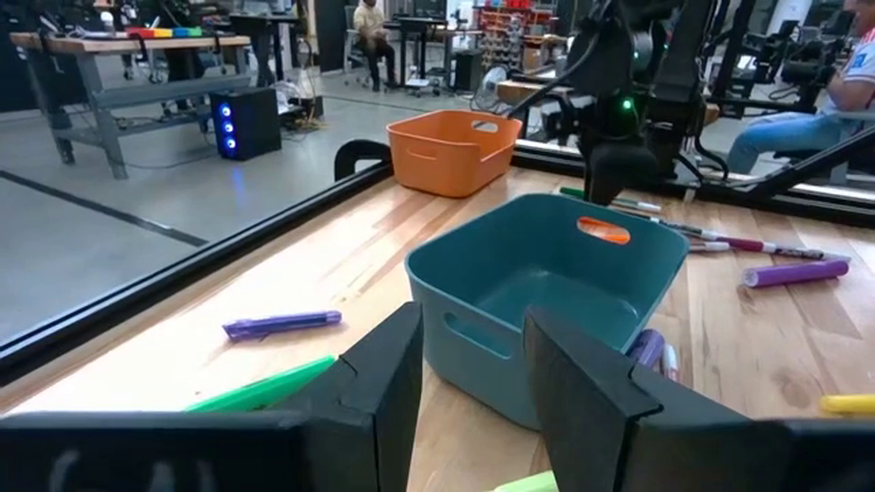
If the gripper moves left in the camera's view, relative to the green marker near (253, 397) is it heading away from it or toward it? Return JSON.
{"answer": "toward it"}
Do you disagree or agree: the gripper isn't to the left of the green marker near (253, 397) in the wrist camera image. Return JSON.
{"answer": "agree"}
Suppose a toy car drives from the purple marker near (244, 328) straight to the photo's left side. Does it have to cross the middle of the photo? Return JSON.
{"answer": "no"}
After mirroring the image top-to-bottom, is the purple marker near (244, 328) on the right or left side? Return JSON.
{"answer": "left"}
